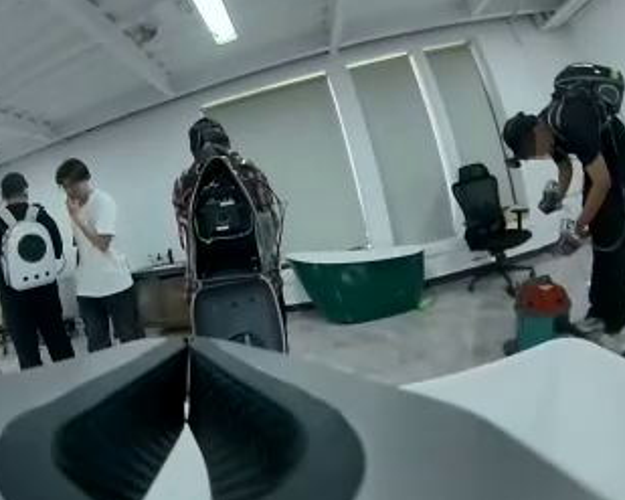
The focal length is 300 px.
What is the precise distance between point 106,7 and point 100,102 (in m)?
1.701

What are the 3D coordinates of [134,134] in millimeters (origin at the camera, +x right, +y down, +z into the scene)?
(-2198, -1457, 3211)

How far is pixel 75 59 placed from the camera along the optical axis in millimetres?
1881

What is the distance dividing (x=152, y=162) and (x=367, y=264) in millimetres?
2722

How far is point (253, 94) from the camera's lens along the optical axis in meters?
3.427

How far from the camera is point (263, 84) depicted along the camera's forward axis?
334.4 centimetres

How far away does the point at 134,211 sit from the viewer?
3341mm

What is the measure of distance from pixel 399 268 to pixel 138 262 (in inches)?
116.67

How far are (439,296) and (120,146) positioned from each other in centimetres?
412.1

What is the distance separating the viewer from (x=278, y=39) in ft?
9.741

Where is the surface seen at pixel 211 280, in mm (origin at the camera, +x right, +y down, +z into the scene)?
(-371, 124, 1125)

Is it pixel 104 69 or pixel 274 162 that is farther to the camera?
pixel 274 162

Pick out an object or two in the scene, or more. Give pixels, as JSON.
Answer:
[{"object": "office chair", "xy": [482, 213]}]

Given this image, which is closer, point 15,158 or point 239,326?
point 239,326

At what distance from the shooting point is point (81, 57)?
1.902 m

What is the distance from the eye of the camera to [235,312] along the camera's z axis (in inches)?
46.06

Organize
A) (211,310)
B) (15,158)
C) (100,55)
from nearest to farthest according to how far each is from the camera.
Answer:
(211,310)
(100,55)
(15,158)

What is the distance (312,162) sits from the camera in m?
3.613
